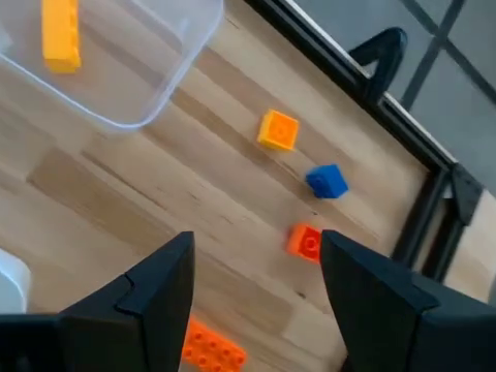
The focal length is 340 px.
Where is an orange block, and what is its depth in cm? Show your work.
Pixel: (279, 127)
Edges: (261, 125), (296, 137)
Apparent size = sqrt((296 - 261)^2 + (137 - 125)^2) = 37 px
Actual size ≈ 3.8 cm
Distance from the camera = focal length * actual size / apparent size = 340 * 3.8 / 37 = 34.9 cm
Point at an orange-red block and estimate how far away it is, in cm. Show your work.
Pixel: (304, 241)
Edges: (302, 256), (311, 226)
Apparent size = sqrt((311 - 302)^2 + (256 - 226)^2) = 31 px
Actual size ≈ 3.2 cm
Distance from the camera = focal length * actual size / apparent size = 340 * 3.2 / 31 = 35.1 cm
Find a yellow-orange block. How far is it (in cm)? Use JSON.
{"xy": [61, 52], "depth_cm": 26.2}
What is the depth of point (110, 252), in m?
0.297
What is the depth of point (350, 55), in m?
0.411
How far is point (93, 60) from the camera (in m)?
0.301
